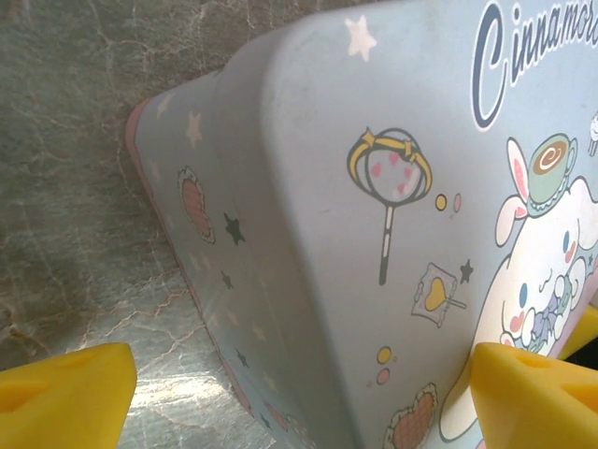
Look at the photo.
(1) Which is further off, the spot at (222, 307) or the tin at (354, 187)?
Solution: spot at (222, 307)
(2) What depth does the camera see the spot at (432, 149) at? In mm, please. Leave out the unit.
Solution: 64
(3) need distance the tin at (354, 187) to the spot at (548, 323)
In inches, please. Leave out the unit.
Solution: 4.4
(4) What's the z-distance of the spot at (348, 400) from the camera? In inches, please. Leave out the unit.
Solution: 2.5
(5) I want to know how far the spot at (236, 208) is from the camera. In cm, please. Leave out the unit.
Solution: 6.2
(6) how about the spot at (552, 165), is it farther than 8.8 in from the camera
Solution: no
